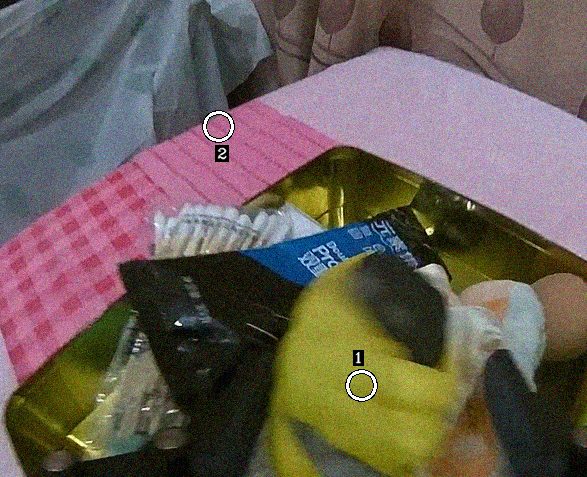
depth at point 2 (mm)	385
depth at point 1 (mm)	85
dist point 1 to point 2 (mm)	342
